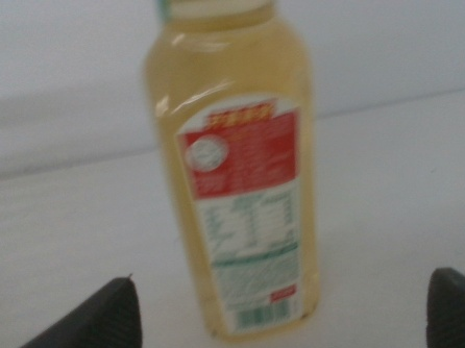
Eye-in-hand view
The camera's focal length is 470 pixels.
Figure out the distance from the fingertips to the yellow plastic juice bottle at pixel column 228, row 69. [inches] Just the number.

3.3

